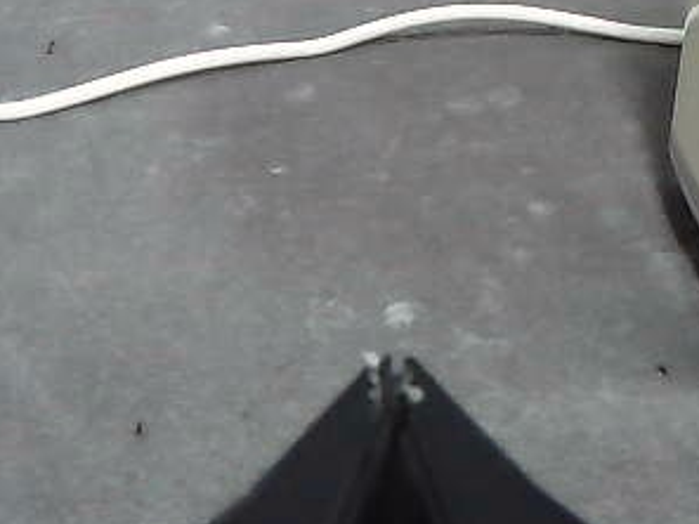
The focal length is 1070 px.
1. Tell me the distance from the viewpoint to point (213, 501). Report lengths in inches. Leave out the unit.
11.0
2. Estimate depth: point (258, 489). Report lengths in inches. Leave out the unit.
3.9
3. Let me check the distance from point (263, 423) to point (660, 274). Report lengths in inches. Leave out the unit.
5.3
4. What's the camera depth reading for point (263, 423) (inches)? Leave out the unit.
11.8
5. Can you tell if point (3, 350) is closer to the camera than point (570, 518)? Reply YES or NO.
NO
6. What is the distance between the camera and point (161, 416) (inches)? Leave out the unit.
12.0
